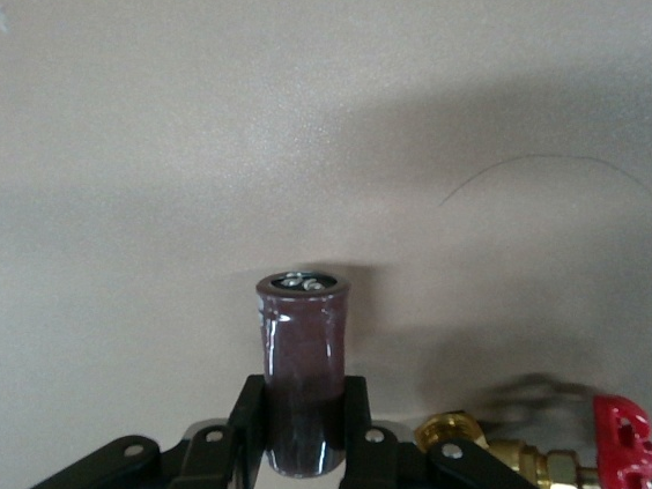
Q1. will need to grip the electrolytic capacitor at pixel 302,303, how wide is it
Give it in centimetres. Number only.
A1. 2.5

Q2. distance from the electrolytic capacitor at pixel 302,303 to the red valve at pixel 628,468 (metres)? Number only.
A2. 0.100

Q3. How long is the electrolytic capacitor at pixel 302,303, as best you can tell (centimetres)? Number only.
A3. 6.6

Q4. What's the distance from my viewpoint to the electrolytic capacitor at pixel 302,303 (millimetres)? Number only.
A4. 135

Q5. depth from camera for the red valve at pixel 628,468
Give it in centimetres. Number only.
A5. 12.0

